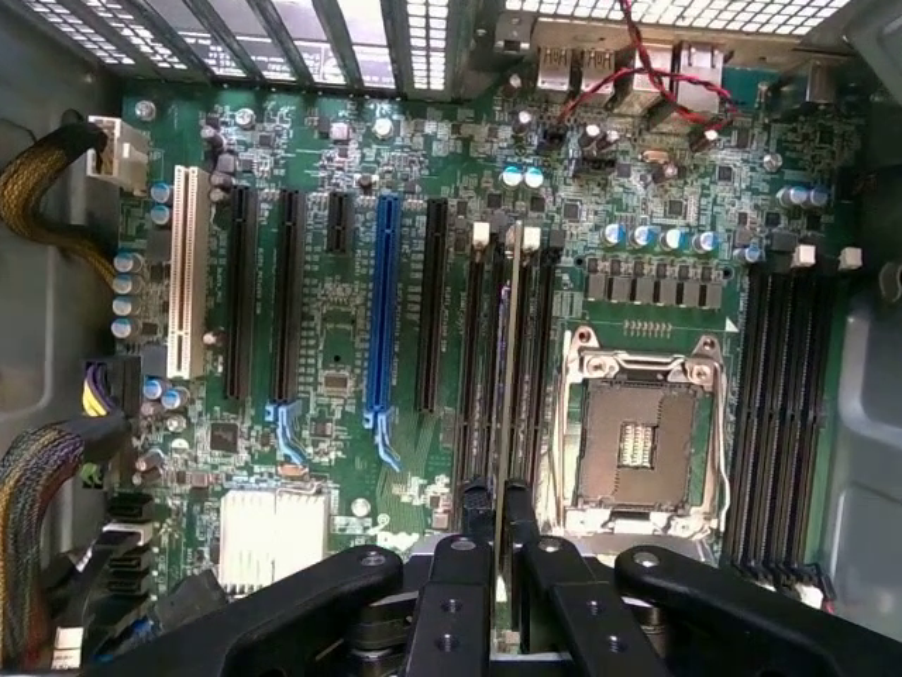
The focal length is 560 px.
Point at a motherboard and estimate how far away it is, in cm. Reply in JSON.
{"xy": [389, 302], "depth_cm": 23.6}
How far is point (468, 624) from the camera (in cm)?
8.0
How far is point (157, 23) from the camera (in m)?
0.183
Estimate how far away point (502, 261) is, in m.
0.236
